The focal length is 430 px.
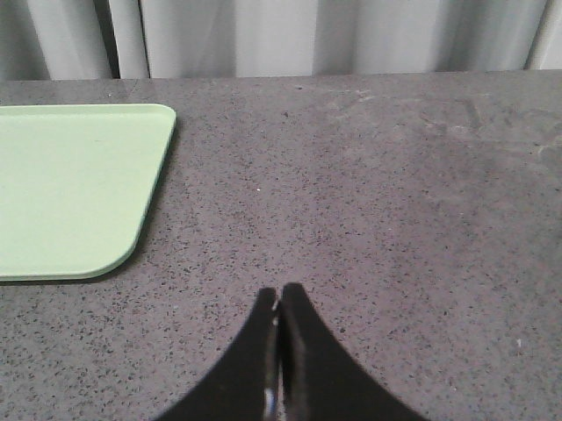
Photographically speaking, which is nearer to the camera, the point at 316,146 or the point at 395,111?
the point at 316,146

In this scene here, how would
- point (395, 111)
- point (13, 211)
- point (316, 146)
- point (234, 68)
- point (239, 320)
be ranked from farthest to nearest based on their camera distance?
point (234, 68)
point (395, 111)
point (316, 146)
point (13, 211)
point (239, 320)

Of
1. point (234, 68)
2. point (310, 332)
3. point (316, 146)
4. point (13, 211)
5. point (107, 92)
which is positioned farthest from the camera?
point (234, 68)

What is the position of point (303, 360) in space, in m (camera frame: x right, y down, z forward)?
(0.004, 0.029, 0.077)

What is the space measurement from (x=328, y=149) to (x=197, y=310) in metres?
0.23

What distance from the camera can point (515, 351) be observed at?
27.7 centimetres

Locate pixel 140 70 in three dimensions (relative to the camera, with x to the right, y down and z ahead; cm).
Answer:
(-19.5, -18.3, 61.2)

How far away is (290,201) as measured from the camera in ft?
1.30

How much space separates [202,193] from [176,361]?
171 mm

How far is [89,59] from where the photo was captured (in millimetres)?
598

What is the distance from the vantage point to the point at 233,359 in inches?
3.09

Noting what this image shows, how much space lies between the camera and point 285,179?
42.3 cm

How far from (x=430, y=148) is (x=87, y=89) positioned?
44.5cm

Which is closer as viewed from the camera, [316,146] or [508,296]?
[508,296]

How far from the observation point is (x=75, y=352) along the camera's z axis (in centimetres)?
28.1

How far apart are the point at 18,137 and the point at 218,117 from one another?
22.0 cm

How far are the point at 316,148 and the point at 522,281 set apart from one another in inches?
9.07

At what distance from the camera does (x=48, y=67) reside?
0.62 metres

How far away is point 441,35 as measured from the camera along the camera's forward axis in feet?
1.94

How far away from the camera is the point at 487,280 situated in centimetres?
32.1

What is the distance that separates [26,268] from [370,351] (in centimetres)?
26.0

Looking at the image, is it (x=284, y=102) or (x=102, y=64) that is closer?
(x=284, y=102)

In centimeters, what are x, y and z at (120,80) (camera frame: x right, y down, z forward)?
(-22.0, -16.8, 60.9)
